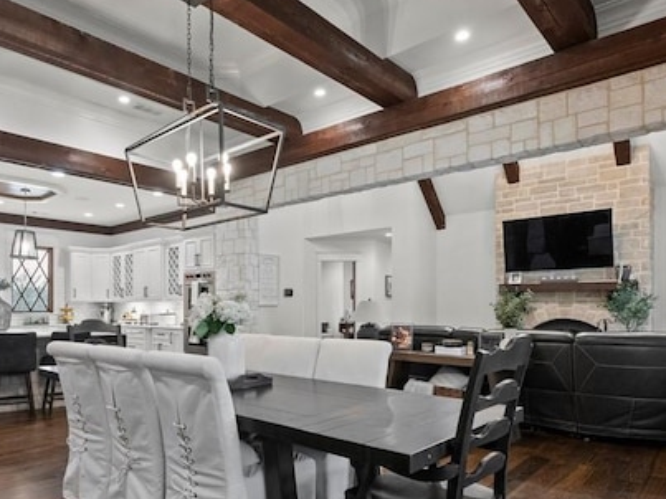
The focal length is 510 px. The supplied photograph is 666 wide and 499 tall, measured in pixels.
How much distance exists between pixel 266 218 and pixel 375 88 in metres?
4.99

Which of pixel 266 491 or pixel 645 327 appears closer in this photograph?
pixel 266 491

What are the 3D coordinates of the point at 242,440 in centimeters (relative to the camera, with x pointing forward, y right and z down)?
(209, -39, 83)

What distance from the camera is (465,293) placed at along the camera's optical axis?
8.72 meters

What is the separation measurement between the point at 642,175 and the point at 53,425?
7.75 meters

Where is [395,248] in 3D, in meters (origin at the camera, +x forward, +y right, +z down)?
(8.49, 0.97, 0.02)

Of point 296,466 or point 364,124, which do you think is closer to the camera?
point 296,466

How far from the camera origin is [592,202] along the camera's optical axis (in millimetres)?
7703

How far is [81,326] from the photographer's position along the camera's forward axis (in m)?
6.24

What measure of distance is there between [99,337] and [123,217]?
4355 millimetres

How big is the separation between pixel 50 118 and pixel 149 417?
3.52 m

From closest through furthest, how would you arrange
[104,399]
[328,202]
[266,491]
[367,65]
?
[266,491] < [104,399] < [367,65] < [328,202]

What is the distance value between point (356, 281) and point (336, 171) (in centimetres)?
522

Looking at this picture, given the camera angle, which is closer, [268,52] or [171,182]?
[268,52]

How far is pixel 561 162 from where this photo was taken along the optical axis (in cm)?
803

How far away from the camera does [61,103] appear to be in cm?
443

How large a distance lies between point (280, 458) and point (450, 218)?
7423mm

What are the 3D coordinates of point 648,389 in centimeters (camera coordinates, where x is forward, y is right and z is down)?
(439, 251, 115)

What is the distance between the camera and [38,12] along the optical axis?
3108 mm

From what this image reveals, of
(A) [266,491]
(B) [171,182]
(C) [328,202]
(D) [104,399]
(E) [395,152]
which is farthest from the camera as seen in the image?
(C) [328,202]

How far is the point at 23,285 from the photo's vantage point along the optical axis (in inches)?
345

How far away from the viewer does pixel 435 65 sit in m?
4.31

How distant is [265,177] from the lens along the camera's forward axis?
5795 mm
